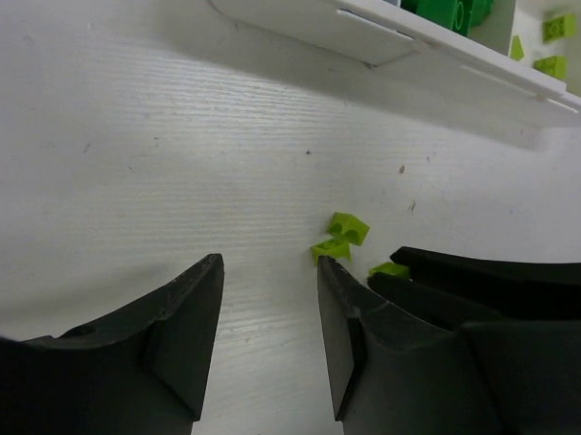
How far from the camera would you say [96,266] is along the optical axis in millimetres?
165

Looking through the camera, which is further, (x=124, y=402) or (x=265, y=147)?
(x=265, y=147)

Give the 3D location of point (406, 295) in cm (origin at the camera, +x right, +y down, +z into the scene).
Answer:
(5.4, 3.6, 17.2)

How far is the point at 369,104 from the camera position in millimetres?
224

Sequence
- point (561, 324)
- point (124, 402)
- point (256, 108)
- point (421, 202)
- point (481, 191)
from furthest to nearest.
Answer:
point (481, 191) → point (421, 202) → point (256, 108) → point (124, 402) → point (561, 324)

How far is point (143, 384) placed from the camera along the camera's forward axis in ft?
0.223

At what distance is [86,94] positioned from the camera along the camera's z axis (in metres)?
0.157

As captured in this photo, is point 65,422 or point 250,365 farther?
point 250,365

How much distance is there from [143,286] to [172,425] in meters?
0.100

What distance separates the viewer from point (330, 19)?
0.538ft

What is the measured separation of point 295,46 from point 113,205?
0.122 metres

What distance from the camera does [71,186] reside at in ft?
0.516

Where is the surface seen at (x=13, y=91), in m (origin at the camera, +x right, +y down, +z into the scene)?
(-0.108, -0.049, 0.145)

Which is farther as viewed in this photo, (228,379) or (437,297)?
(228,379)

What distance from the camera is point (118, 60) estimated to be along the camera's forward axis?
6.33 inches

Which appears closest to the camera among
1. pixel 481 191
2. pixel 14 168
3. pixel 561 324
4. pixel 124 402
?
pixel 561 324

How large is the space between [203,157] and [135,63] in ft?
0.163

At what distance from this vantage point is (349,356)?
83 millimetres

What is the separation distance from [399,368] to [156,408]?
0.052 metres

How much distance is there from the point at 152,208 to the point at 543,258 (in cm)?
32.8

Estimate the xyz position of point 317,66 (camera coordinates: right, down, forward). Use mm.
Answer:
(15, -83, 206)

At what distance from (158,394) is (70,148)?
12.2 centimetres

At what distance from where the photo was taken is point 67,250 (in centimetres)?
15.9
